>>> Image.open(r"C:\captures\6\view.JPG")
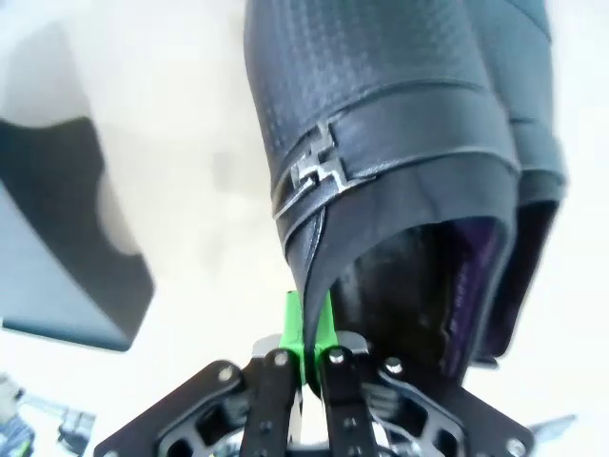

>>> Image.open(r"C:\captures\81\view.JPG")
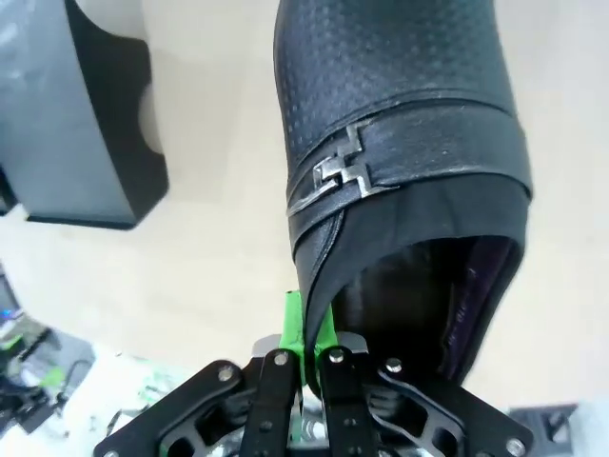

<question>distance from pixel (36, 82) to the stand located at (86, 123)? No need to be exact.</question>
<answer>Roughly 0.07 metres</answer>
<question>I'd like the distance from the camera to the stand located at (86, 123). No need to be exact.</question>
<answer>Roughly 0.24 metres</answer>
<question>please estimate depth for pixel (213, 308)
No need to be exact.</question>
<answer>Roughly 0.42 metres</answer>
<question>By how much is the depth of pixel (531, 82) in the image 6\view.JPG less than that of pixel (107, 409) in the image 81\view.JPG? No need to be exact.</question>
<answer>0.49 metres</answer>
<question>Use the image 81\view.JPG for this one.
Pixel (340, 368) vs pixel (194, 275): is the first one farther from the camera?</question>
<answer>Nope</answer>
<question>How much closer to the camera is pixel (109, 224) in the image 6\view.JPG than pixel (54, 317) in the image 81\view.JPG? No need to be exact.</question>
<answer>0.29 metres</answer>
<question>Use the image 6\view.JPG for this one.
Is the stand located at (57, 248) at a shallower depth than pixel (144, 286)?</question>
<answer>Yep</answer>
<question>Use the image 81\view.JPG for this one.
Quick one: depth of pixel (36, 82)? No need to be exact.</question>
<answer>Roughly 0.21 metres</answer>
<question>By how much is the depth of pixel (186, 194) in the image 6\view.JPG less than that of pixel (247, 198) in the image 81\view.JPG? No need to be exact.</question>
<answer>0.10 metres</answer>
